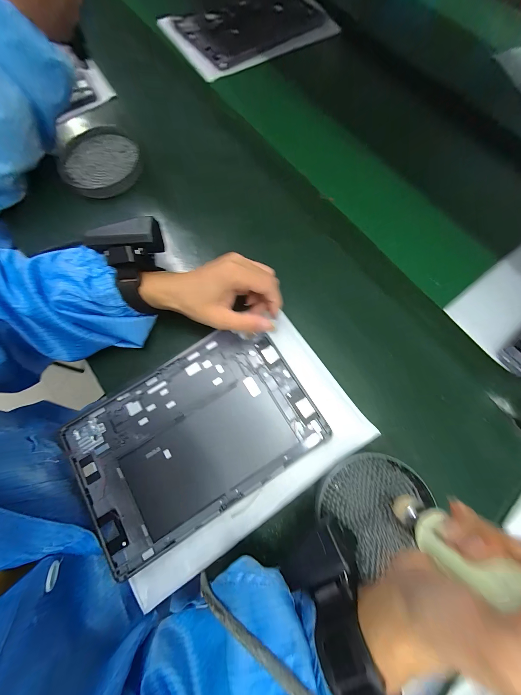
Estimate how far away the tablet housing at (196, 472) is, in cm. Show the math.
Edges: (88, 506), (291, 369)
True size ~ 27.1 cm
Size in the image = sqrt((291 - 88)**2 + (506 - 369)**2) = 245 px
Focal length ~ 240 px
Depth = focal length * true size / size in the image = 240 * 27.1 / 245 = 26.5 cm
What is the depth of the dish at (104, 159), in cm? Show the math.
Edges: (56, 161), (141, 161)
True size ~ 12.6 cm
Size in the image = 141 - 56 = 85 px
Depth = focal length * true size / size in the image = 240 * 12.6 / 85 = 35.6 cm
